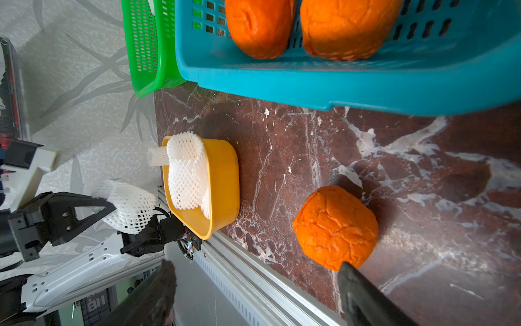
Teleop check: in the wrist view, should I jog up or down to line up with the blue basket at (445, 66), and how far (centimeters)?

I'd say 8.8 centimeters up.

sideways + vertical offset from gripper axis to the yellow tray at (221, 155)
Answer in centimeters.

It's 5.4 centimeters to the left and 2.9 centimeters down in the gripper's frame.

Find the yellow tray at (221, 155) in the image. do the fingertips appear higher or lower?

The fingertips are lower in the image.

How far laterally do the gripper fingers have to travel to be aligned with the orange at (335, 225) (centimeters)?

Looks like 6.3 centimeters to the right.

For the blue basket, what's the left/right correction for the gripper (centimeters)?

For the blue basket: 5.9 centimeters to the right.

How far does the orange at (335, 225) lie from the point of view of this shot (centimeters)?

It's roughly 14.3 centimeters from the lens.

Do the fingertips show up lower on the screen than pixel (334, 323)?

No.

